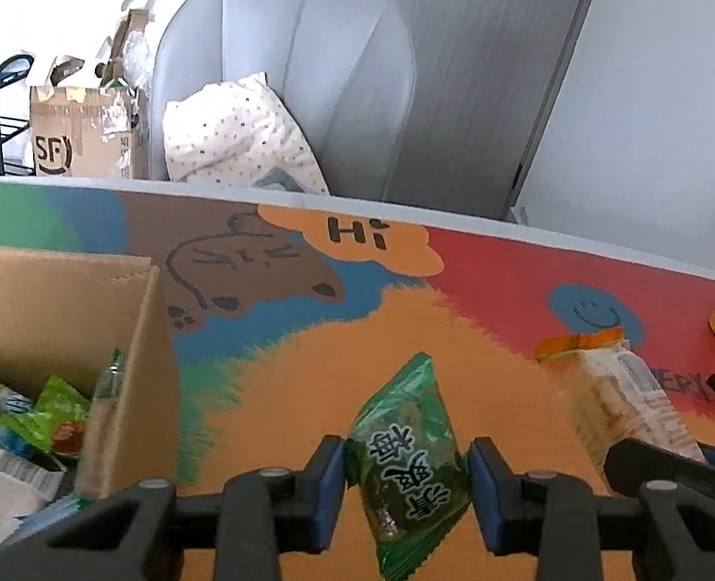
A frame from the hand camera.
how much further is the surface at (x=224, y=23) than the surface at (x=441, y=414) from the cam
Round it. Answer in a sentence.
The additional distance from the camera to the surface at (x=224, y=23), beyond the surface at (x=441, y=414), is 76 cm.
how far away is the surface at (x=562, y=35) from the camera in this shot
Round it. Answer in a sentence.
The picture puts the surface at (x=562, y=35) at a depth of 174 cm.
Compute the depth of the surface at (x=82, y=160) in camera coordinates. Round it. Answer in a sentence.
The depth of the surface at (x=82, y=160) is 163 cm.
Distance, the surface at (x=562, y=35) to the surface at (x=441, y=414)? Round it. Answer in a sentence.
The direct distance between the surface at (x=562, y=35) and the surface at (x=441, y=414) works out to 199 cm.
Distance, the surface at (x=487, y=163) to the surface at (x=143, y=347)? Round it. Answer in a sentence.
Measured point to point, the surface at (x=487, y=163) and the surface at (x=143, y=347) are 201 cm apart.
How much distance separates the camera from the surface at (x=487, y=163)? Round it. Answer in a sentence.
The surface at (x=487, y=163) lies at roughly 205 cm from the camera.
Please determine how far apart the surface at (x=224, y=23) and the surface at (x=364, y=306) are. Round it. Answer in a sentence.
The direct distance between the surface at (x=224, y=23) and the surface at (x=364, y=306) works out to 76 cm.
